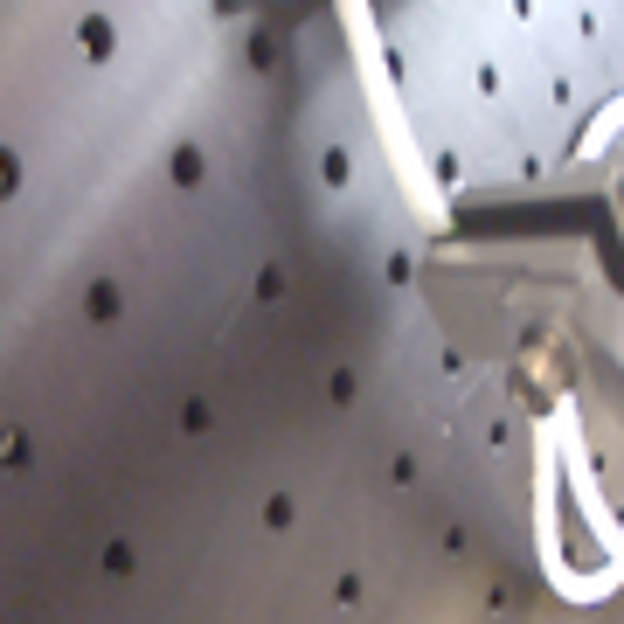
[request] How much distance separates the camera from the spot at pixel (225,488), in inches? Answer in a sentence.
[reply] Looking through the camera, the spot at pixel (225,488) is about 5.5in away.
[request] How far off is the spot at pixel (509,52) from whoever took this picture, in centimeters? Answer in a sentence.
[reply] Along the camera's viewing axis, the spot at pixel (509,52) is 18.6cm out.
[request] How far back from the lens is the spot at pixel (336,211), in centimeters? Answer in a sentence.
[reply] The depth of the spot at pixel (336,211) is 15.4cm.
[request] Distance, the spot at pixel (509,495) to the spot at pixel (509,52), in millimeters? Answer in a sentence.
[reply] In the real scene, the spot at pixel (509,495) and the spot at pixel (509,52) are separated by 91mm, point to point.
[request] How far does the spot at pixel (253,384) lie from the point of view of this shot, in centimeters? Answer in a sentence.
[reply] The spot at pixel (253,384) sits 14.4cm from the camera.
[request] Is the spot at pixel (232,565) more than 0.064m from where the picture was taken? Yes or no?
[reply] Yes.
